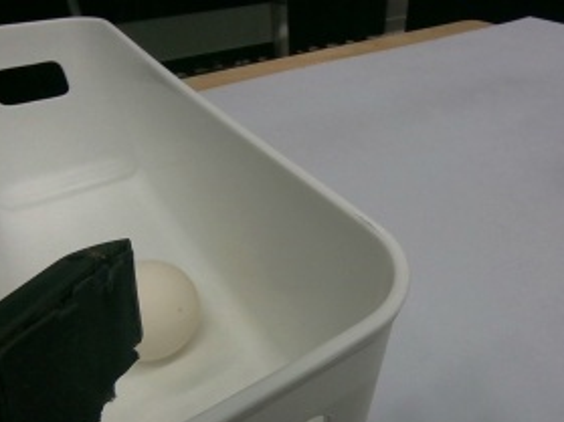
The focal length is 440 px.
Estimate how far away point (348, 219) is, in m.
0.106
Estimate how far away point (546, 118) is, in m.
0.376
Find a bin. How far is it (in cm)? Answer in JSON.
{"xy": [290, 192], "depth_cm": 12.6}
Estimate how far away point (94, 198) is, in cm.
27.6
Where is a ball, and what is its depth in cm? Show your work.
Pixel: (162, 322)
Edge pixels: (168, 264), (170, 355)
Apparent span = √((170 − 168)² + (355 − 264)²) = 91 px
True span ≈ 3.8 cm
Distance from the camera = focal length × true span / apparent span = 440 × 3.8 / 91 = 18.4 cm
